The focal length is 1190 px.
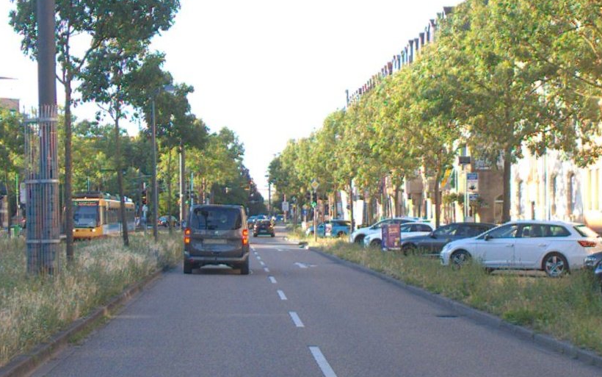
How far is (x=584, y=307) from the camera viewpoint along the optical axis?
58.9ft

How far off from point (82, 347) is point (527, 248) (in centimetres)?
1946

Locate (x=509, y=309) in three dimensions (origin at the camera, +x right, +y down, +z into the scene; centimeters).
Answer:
(324, 181, 1869)

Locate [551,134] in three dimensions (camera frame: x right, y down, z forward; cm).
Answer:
(751, -153, 3607)

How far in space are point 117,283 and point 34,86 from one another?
4.90 meters

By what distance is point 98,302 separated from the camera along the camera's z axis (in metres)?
18.8

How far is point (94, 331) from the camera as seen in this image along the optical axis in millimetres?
16026

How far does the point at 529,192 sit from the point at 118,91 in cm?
3646

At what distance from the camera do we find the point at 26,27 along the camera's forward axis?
24.0 m

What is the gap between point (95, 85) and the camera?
38365 mm

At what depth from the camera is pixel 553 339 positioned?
1527 cm

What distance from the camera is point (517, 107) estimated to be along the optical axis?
39600 mm

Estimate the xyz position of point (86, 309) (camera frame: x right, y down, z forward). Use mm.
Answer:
(-3090, 1665, 16892)

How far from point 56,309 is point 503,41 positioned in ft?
41.3

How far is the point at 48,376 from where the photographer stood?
11.3 m

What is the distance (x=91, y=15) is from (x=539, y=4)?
9612 mm

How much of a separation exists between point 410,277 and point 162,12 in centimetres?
876

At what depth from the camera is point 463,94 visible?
36.7 meters

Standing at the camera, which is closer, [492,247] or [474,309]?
[474,309]
